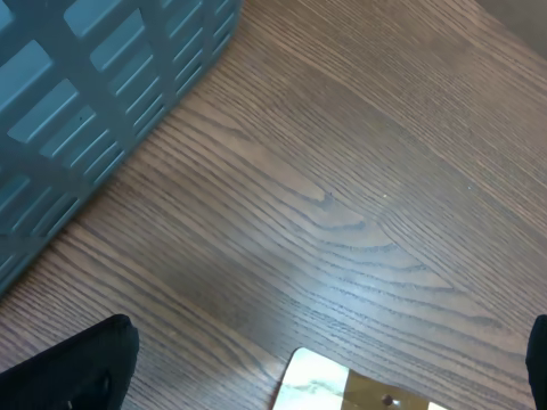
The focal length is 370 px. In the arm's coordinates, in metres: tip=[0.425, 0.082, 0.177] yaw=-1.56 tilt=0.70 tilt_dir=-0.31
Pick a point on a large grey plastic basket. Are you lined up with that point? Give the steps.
Large grey plastic basket: at (81, 67)
Where the gripper would land, going straight down: (260, 299)
Offset right in the picture ≈ -0.079 m
Offset up in the picture ≈ 0.087 m
Picture right, in the arm's axes = (cos(yaw), sin(yaw)) = (cos(-1.56), sin(-1.56)) = (0.011, -1.000)
Picture up, in the arm's axes = (-sin(yaw), cos(yaw)) = (1.000, 0.011)
Move = offset right · picture right + offset up · picture up = -0.079 · (0.011, -1.000) + 0.087 · (1.000, 0.011) = (0.086, 0.080) m
Goal = tip + move = (0.425, 0.082) + (0.086, 0.080) = (0.511, 0.162) m
Length of the move = √(0.086² + 0.080²) = 0.117 m
Lined up (within 0.02 m)? 0.117 ≥ 0.02, so no
